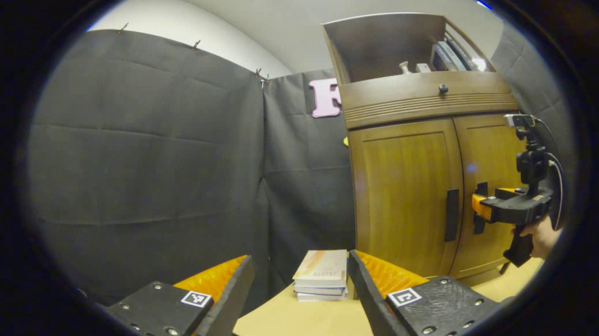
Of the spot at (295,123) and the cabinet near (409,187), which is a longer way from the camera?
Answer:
Of the spot at (295,123) and the cabinet near (409,187), the more distant from the viewpoint is the spot at (295,123).
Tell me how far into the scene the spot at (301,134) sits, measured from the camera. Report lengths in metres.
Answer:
In this image, the depth of the spot at (301,134) is roughly 1.188 metres.
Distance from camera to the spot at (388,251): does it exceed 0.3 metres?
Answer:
Yes.
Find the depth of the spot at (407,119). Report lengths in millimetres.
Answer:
The distance from the camera to the spot at (407,119) is 412 millimetres.
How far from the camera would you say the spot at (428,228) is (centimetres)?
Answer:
Measured from the camera, the spot at (428,228) is 36.2 centimetres away.
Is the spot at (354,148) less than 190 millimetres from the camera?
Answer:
No.
